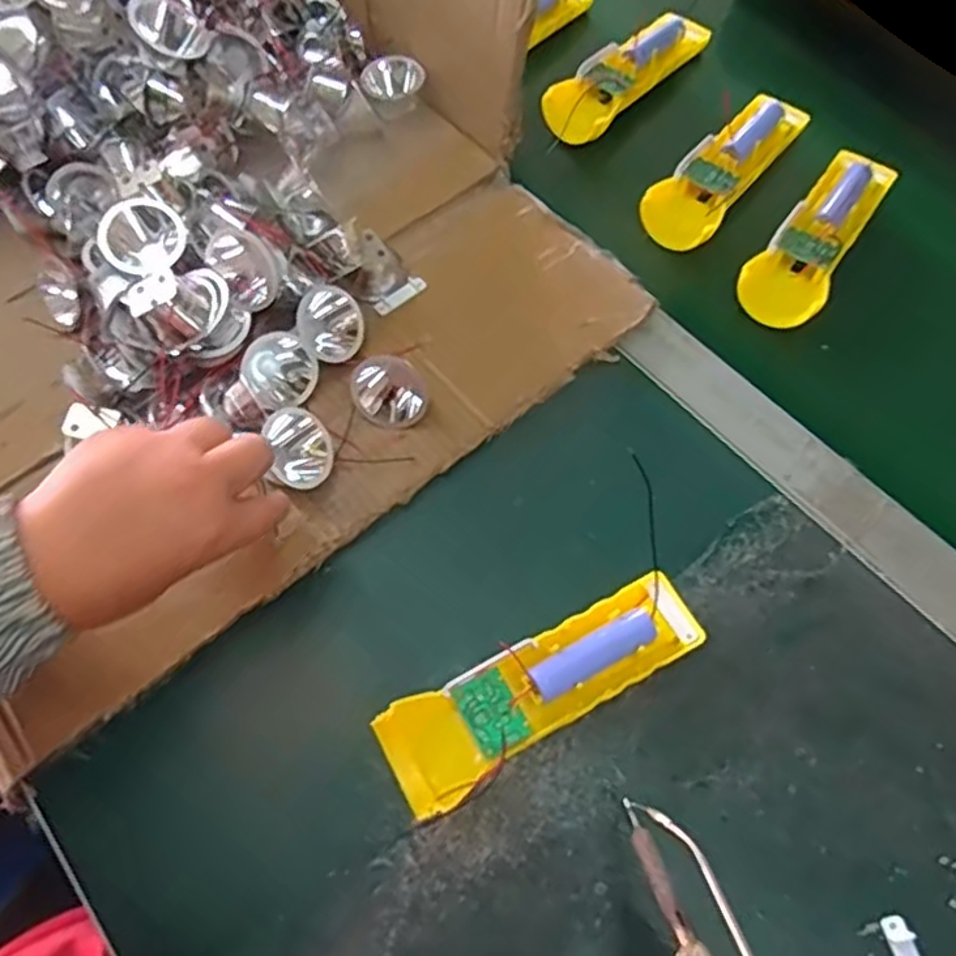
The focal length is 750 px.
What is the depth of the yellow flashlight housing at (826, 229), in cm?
49.0
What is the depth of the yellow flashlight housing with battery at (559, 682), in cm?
36.2
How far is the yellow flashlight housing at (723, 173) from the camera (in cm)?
51.9
